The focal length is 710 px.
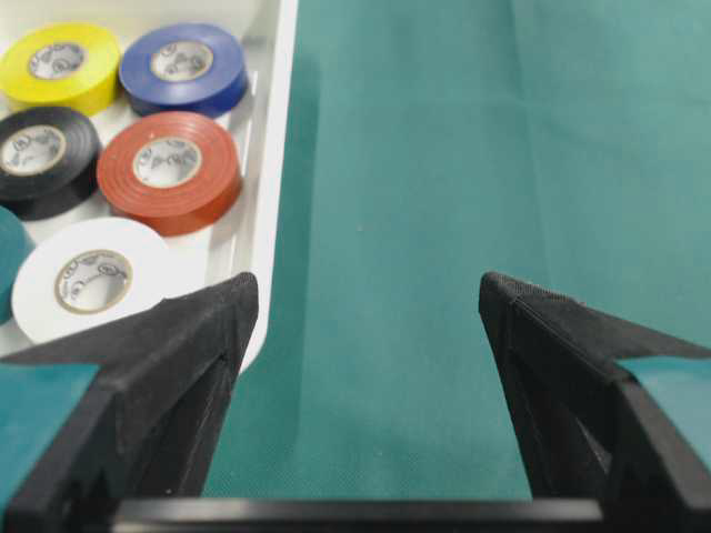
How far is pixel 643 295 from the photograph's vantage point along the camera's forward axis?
345 millimetres

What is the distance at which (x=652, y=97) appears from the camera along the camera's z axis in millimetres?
424

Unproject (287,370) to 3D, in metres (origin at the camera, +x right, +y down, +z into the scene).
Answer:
(-0.026, 0.050, 0.327)

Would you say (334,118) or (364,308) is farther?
(334,118)

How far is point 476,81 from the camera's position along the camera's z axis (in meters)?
0.437

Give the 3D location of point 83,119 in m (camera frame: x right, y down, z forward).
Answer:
(-0.146, -0.080, 0.395)

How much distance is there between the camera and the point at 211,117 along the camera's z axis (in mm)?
418

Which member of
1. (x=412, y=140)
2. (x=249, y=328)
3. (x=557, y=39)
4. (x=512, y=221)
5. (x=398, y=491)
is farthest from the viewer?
(x=557, y=39)

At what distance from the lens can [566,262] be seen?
0.358 meters

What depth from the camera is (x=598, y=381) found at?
0.323 feet

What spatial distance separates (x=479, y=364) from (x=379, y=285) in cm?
6.3

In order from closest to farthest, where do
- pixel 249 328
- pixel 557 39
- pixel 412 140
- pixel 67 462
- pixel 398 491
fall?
pixel 67 462 → pixel 249 328 → pixel 398 491 → pixel 412 140 → pixel 557 39

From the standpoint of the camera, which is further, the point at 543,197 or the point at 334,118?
the point at 334,118

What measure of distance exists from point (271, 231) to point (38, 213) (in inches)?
5.46

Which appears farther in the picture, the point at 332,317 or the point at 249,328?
the point at 332,317

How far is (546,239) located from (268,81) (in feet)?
0.594

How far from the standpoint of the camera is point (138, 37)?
1.555ft

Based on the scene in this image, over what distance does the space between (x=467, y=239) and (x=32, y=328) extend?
0.215 metres

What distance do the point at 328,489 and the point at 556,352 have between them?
20.2 centimetres

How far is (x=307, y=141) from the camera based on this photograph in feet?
1.349

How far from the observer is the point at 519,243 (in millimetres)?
366

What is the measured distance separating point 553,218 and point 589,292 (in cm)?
4.8

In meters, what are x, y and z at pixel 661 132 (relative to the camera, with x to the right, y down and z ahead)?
(0.183, -0.075, 0.408)
